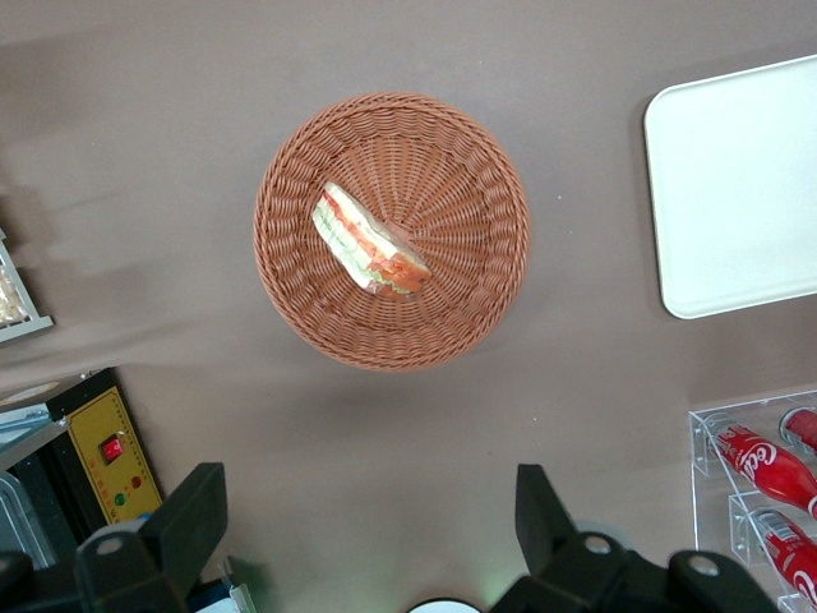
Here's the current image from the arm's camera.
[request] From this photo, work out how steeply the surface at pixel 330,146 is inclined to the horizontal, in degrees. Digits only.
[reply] 49
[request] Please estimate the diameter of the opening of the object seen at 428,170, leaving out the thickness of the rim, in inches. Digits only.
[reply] 10.8
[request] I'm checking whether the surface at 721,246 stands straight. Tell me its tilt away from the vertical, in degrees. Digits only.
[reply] 90
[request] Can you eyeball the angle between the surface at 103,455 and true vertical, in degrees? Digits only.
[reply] 1
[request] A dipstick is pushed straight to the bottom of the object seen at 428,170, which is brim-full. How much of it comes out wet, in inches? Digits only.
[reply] 1.8
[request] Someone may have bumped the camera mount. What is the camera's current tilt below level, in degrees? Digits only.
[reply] 78
